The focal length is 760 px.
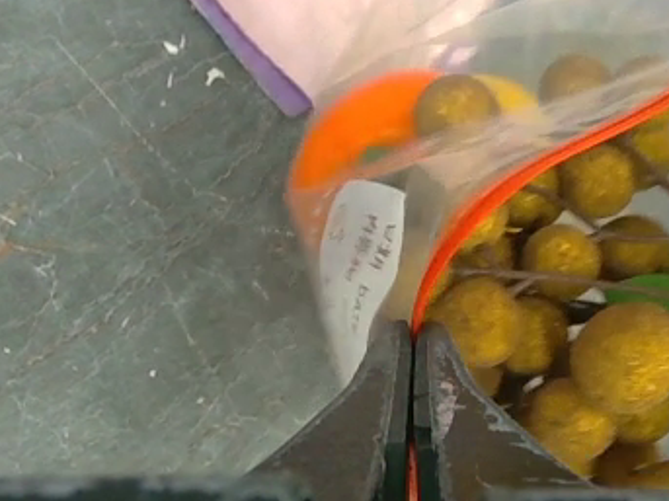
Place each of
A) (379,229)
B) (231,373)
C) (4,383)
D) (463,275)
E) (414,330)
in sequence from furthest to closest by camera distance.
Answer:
(231,373)
(4,383)
(463,275)
(379,229)
(414,330)

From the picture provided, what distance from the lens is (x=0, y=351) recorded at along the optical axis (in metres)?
0.353

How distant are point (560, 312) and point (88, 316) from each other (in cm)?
24.1

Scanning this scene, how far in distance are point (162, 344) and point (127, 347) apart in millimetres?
16

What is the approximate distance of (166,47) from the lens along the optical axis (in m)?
0.399

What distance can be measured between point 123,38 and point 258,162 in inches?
3.54

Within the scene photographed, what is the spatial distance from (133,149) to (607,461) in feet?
0.908

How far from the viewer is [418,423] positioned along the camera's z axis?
9.6 cm

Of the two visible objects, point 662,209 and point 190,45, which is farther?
point 190,45

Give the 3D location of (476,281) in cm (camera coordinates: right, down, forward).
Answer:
(3.6, 0.8, 18.9)

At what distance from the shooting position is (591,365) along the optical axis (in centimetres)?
17.2

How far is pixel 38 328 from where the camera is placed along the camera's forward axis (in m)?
0.359

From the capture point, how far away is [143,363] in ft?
1.215

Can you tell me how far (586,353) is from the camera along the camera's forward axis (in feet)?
0.571

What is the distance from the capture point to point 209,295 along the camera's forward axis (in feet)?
1.263

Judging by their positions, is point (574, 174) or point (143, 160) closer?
point (574, 174)

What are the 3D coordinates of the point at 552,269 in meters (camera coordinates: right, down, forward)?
(0.058, 0.005, 0.199)

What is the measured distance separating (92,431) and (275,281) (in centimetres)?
11.0

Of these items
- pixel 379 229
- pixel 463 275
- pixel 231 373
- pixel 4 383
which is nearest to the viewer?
pixel 379 229

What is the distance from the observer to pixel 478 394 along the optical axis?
104 millimetres

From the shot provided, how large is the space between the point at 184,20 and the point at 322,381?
20.0cm

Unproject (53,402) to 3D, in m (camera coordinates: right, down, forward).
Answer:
(-0.124, 0.068, 0.356)

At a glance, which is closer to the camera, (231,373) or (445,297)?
(445,297)
